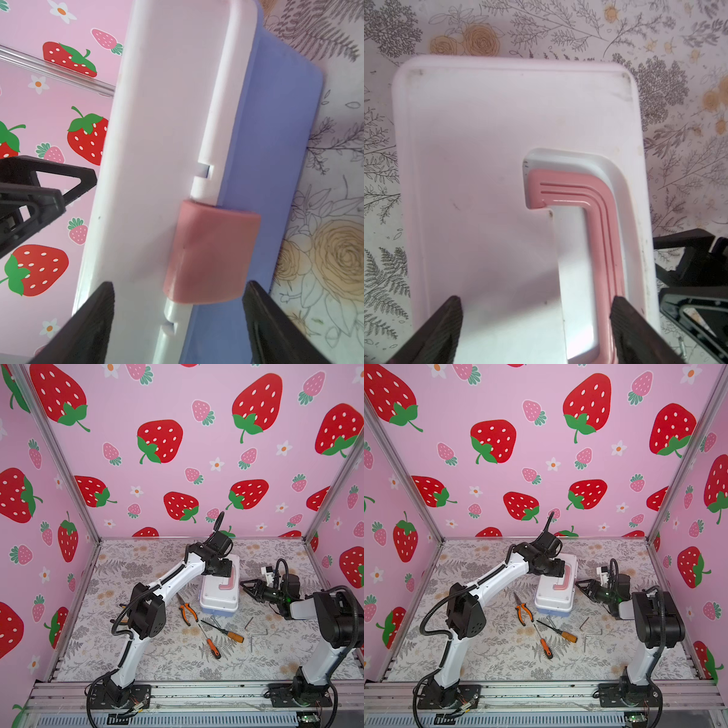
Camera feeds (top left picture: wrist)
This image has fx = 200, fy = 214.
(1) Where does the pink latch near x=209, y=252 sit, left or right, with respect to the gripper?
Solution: right
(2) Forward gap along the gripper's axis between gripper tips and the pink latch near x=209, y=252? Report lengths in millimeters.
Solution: 14
